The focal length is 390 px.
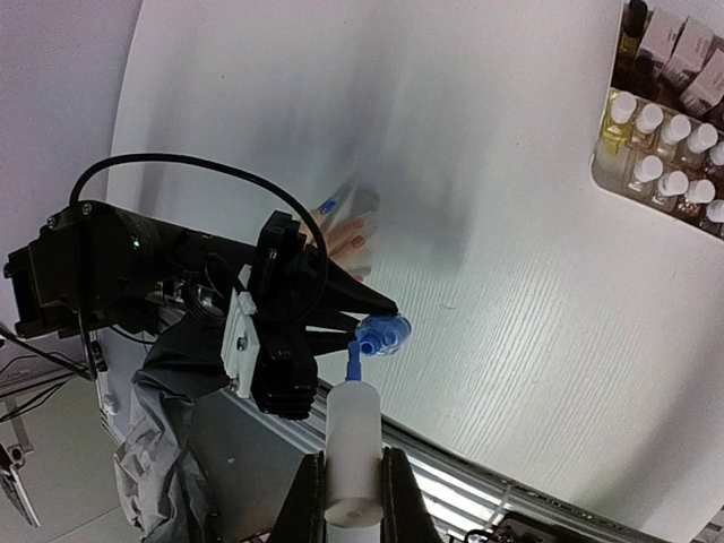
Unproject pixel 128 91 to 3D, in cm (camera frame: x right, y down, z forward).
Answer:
(-43.8, -35.3, 61.3)

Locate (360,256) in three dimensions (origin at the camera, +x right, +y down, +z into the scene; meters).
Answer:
(0.007, -0.017, 0.400)

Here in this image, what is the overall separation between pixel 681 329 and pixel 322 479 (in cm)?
33.2

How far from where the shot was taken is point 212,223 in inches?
20.41

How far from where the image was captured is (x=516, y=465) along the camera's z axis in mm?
345

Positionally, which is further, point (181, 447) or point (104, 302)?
point (181, 447)

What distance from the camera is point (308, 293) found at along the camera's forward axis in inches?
9.27

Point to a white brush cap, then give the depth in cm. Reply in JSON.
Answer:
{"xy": [353, 424], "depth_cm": 10.1}

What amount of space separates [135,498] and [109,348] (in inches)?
14.53

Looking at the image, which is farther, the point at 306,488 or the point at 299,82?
the point at 299,82

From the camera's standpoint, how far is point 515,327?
13.03 inches

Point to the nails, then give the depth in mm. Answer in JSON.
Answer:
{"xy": [328, 207], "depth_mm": 368}

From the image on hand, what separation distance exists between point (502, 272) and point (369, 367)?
0.18 meters

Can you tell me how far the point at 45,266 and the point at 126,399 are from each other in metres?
0.79

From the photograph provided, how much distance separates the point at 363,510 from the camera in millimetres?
83

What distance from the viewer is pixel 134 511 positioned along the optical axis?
55.9 centimetres

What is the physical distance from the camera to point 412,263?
375 mm

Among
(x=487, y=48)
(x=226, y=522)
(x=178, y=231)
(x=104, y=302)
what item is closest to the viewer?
(x=104, y=302)

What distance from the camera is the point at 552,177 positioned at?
11.59 inches
